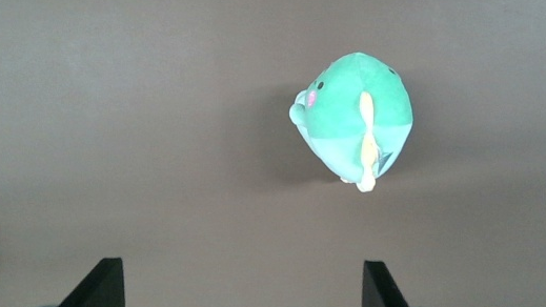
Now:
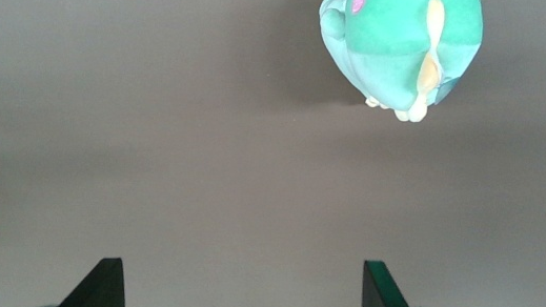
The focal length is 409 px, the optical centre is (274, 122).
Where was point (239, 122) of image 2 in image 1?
[233, 204]
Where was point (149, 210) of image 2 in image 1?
[156, 291]
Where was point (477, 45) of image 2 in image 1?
[408, 125]
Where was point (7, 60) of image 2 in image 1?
[38, 161]
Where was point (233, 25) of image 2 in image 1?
[223, 121]
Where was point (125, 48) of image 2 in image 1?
[135, 146]
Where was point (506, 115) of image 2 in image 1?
[471, 182]
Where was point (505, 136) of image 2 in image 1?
[474, 202]
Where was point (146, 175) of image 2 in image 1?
[153, 256]
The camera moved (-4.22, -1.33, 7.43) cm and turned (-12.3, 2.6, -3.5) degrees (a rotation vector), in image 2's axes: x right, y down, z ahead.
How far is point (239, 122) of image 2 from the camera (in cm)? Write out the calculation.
In image 1: (233, 204)
Lens distortion: small
Corrected for the turn = (233, 204) rotated by (12.3, -2.6, 3.5) degrees = (213, 112)
Parallax in x = 213 - 239 = -26 px
Pixels from centre = 213 - 274 = -61 px
Depth = (focal length · move right - pixels from centre · move ahead) / parallax = (409 · (-4.22) - (-61) · 7.43) / (-26) = (-1725.98 - (-453.23)) / (-26) = -1272.75 / (-26) = 49.0 cm
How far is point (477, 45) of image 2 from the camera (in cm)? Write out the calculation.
In image 1: (408, 125)
Lens distortion: small
Corrected for the turn = (408, 125) rotated by (12.3, -2.6, 3.5) degrees = (392, 44)
Parallax in x = 392 - 477 = -85 px
Pixels from centre = 392 - 274 = 118 px
Depth = (focal length · move right - pixels from centre · move ahead) / parallax = (409 · (-4.22) - 118 · 7.43) / (-85) = (-1725.98 - 876.74) / (-85) = -2602.72 / (-85) = 30.6 cm
